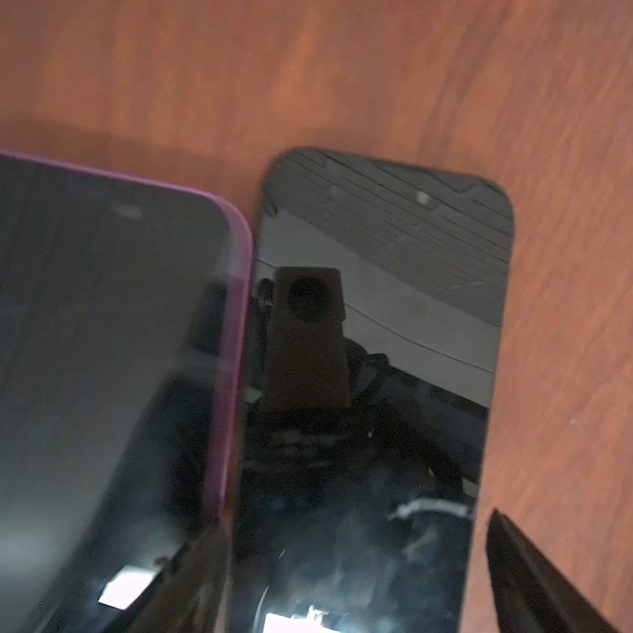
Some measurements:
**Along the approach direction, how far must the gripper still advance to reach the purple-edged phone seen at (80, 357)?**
2.2 cm

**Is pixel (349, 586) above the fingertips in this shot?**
no

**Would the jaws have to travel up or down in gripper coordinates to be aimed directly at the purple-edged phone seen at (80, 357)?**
up

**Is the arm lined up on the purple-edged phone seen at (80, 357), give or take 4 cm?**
no

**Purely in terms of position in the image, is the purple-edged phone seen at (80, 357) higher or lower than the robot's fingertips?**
higher

